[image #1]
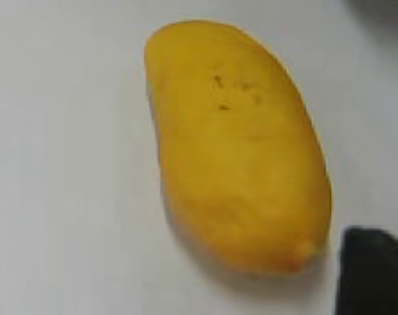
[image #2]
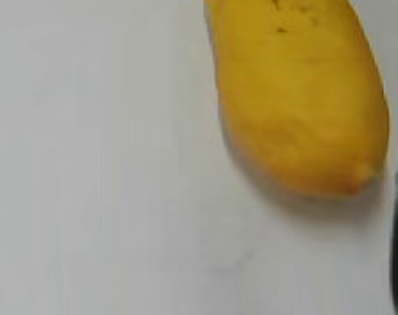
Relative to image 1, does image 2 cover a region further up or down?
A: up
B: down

B

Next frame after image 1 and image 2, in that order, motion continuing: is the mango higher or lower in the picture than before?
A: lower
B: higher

B

